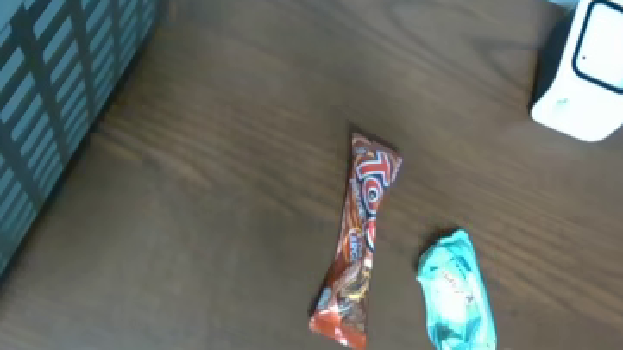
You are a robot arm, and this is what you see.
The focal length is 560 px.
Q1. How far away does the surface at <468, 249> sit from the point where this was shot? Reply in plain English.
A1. The surface at <468, 249> sits 47.8 cm from the camera.

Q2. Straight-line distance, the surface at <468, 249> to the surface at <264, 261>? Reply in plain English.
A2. Measured in 3D, the distance from the surface at <468, 249> to the surface at <264, 261> is 17.6 cm.

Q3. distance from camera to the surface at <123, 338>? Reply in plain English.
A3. The z-distance from the camera to the surface at <123, 338> is 43.0 cm.

